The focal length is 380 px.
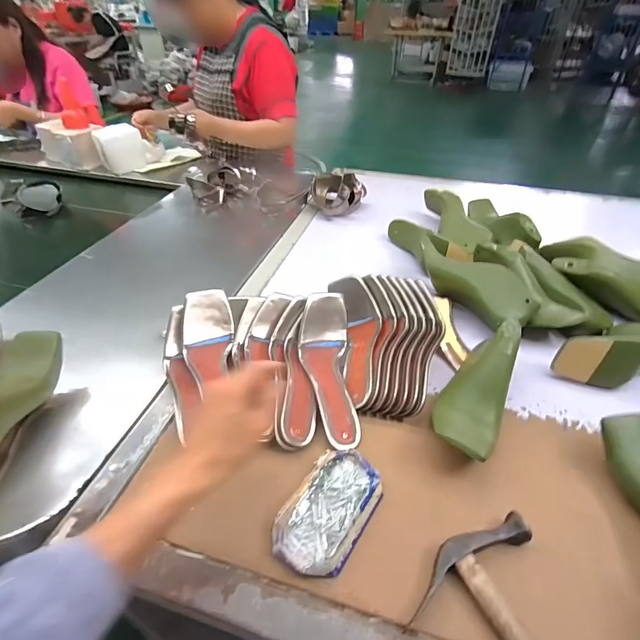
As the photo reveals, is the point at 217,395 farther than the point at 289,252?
No

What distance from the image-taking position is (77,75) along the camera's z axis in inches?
62.45

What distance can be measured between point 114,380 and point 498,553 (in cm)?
84.4

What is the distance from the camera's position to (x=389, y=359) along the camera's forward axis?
536mm

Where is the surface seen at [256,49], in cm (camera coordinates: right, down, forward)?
(-19.3, -82.6, 116.3)

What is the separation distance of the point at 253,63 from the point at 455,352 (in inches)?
43.69

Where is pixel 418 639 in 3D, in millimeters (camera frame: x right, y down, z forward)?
(87, 281, 336)

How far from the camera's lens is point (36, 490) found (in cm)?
50.5

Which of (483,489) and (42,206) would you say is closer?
(483,489)

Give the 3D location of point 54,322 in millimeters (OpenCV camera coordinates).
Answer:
(-552, 5, 793)

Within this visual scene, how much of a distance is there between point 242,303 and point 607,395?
0.561 m

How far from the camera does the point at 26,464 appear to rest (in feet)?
1.633

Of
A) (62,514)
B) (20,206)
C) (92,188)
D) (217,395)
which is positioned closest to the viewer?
(217,395)

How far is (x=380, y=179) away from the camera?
47.43 inches

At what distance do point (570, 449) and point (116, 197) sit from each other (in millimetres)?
1505

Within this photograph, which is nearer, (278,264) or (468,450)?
(468,450)

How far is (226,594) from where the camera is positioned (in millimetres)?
358

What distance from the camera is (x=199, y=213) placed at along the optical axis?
1058 millimetres

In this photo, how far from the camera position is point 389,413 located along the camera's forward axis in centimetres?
50.4

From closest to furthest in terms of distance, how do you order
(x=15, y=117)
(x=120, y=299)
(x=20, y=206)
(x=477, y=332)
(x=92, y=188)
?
(x=477, y=332) < (x=120, y=299) < (x=20, y=206) < (x=92, y=188) < (x=15, y=117)

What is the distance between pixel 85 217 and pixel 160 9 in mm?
681

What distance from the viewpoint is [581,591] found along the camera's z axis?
352 mm

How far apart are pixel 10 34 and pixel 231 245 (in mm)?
1430
